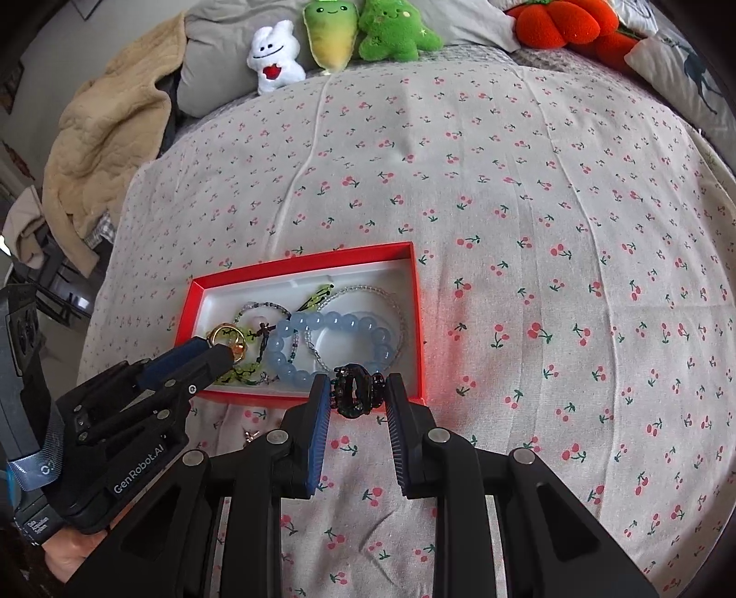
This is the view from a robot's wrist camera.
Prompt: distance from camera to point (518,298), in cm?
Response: Roughly 18.2 centimeters from the viewpoint.

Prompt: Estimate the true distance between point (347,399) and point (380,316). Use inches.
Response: Estimated: 2.6 inches.

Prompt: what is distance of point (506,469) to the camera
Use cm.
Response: The depth is 6.5 centimeters.

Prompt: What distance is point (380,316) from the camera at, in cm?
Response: 17.4 centimeters, roughly.

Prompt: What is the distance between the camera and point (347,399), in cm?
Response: 12.0 centimeters.

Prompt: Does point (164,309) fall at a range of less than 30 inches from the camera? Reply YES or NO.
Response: YES.

